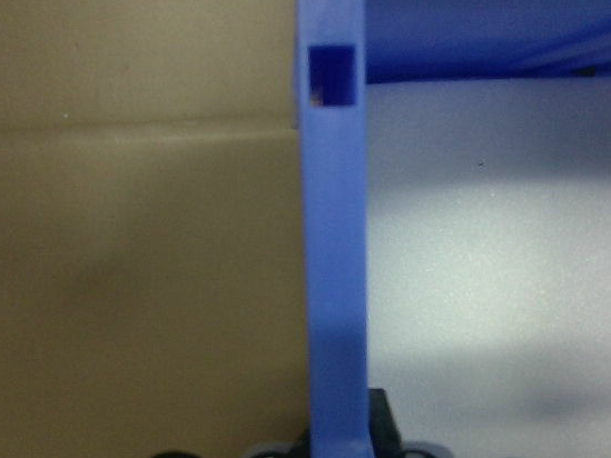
Q1. What's the distance from my viewpoint to pixel (600, 457) in centimetres? Reply in plain English.
A1. 22.0 cm, roughly.

Q2. Pixel (139, 25) is how far from the camera in centimetres? Reply in plain English.
A2. The camera is 26.6 cm from pixel (139, 25).

Q3. Does pixel (104, 113) lie beyond 70 cm of the camera? Yes or no?
A3. no

Q4. Can you estimate how far pixel (220, 90) is from pixel (336, 439) in centimetres? Reply in plain English.
A4. Somewhere around 21.1 cm.

Q5. Pixel (336, 439) or pixel (220, 90): which one is farther away from the camera? Reply in plain English.
A5. The more distant is pixel (220, 90).

